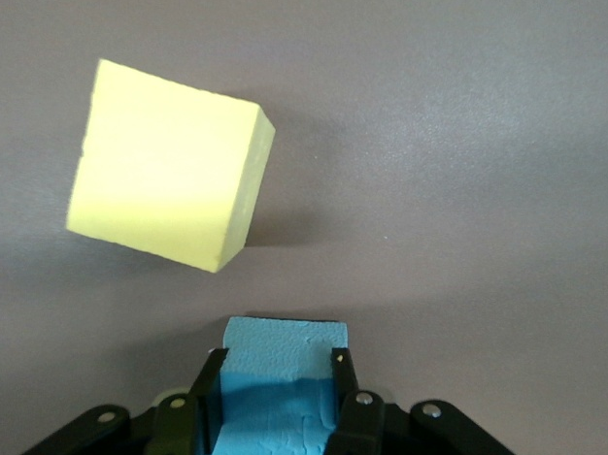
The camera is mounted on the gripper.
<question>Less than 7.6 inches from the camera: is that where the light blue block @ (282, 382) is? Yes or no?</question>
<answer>yes</answer>
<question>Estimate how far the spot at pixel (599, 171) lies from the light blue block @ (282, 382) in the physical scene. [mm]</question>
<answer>187 millimeters</answer>
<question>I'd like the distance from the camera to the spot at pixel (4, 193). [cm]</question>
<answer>19.3 centimeters</answer>
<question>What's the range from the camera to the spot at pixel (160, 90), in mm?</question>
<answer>135 millimeters</answer>
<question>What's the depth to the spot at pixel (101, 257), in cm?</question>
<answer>19.6 centimeters</answer>
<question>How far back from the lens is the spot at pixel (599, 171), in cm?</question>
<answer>18.9 centimeters</answer>
